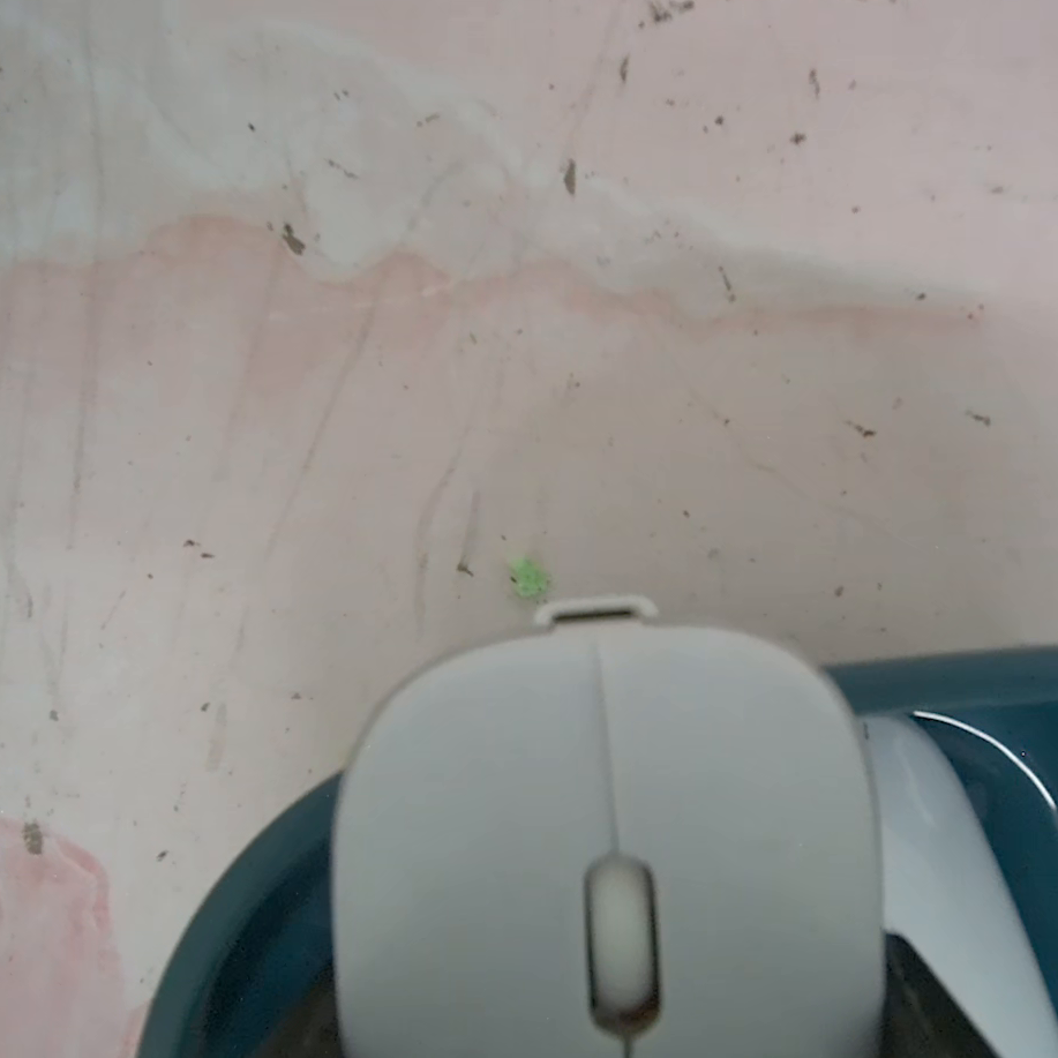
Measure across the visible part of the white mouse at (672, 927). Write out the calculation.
Physical size ~ 5.4 cm
Edge pixels: (334, 927), (882, 927)
Apparent size = 882 - 334 = 548 px
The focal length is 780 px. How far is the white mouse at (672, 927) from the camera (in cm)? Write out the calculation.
Distance from the camera = focal length * physical size / apparent size = 780 * 5.4 / 548 = 7.7 cm
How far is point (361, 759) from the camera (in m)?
0.073
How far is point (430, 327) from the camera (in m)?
0.157
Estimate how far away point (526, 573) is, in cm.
15.8
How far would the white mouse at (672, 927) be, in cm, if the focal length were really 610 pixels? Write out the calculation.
Distance from the camera = focal length * physical size / apparent size = 610 * 5.4 / 548 = 6.0 cm
